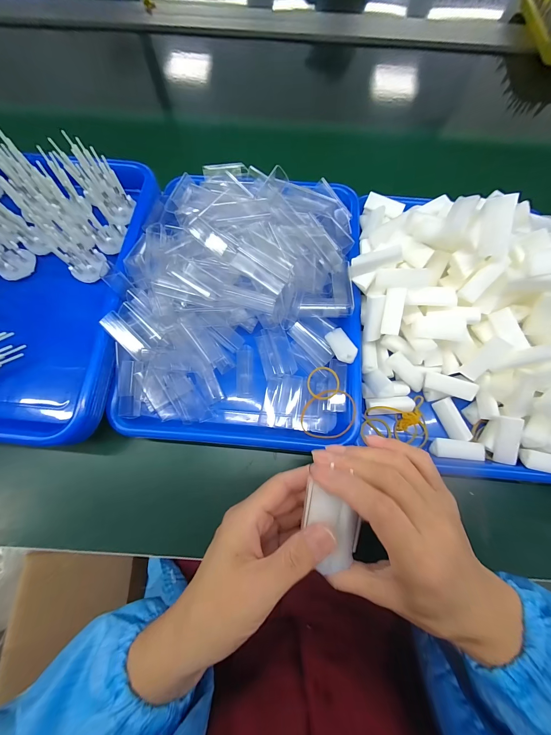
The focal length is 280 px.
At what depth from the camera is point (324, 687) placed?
0.671 feet

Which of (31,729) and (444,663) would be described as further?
(444,663)

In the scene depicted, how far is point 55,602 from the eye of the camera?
44.6 cm

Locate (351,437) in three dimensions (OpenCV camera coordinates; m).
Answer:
(0.072, 0.066, 0.262)

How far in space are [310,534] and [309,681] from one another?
4.78 inches

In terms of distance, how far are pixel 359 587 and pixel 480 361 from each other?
224 millimetres

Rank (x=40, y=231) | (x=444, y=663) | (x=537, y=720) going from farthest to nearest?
(x=40, y=231) → (x=444, y=663) → (x=537, y=720)

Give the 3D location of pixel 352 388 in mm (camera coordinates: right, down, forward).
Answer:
(78, 21, 281)

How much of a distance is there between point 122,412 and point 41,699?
19.0 cm

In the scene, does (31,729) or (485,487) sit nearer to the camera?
(31,729)

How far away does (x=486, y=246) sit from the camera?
0.796ft

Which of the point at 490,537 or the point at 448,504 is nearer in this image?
the point at 448,504

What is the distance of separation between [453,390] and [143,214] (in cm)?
38.9

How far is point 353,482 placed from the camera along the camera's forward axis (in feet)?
0.572

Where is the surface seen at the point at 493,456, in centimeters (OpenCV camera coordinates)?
(21.4, 8.7, 27.2)

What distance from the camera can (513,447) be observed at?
0.866 ft

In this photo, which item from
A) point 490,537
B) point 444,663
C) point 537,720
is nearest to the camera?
point 537,720

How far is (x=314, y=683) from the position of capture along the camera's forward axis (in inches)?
7.90

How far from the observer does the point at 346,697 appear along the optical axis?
20.2cm

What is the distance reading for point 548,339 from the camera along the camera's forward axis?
276 millimetres

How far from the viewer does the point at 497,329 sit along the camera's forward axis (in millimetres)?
268

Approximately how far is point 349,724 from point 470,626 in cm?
10.8

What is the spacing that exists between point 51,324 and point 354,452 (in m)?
0.343
